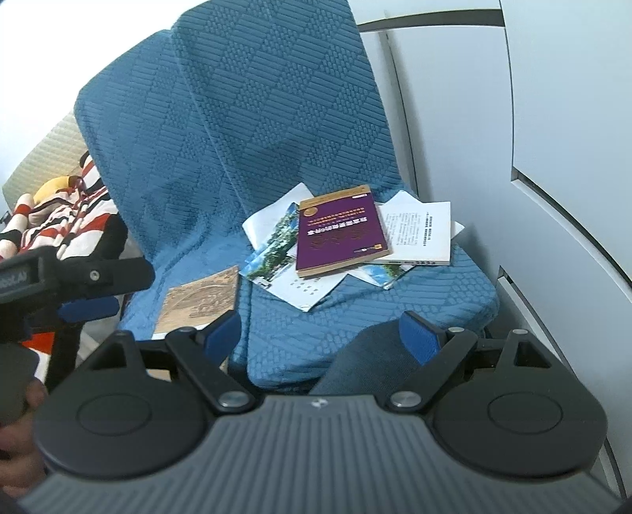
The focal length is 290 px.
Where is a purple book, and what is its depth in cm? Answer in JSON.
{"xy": [341, 233], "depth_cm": 49.8}
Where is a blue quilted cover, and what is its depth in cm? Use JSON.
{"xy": [244, 102], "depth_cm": 49.4}
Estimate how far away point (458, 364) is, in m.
0.069
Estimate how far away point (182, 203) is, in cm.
62.9
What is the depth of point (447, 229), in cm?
44.5
